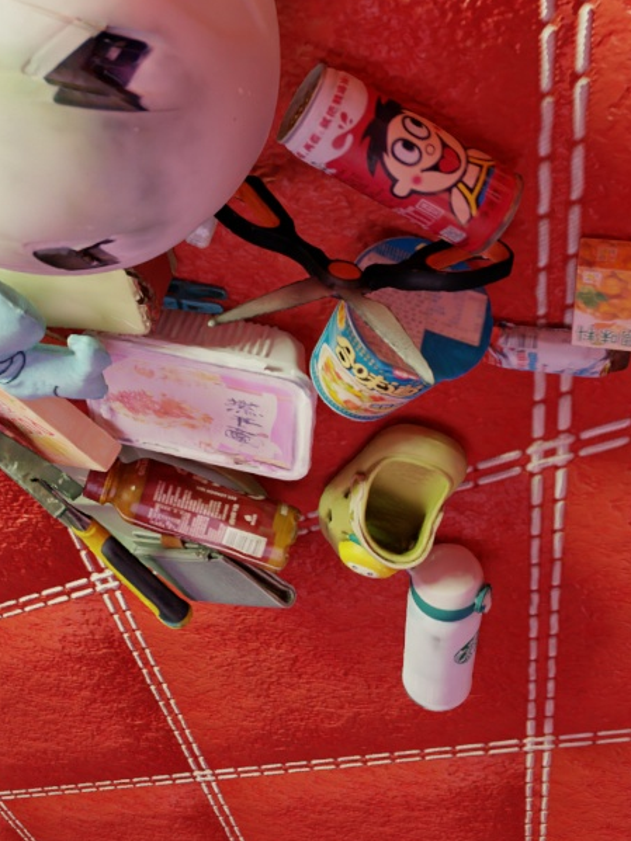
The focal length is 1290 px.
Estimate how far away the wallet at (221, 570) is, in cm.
114.8
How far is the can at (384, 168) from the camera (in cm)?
72.3
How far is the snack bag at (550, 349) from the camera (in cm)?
84.3
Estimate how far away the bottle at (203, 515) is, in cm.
105.3
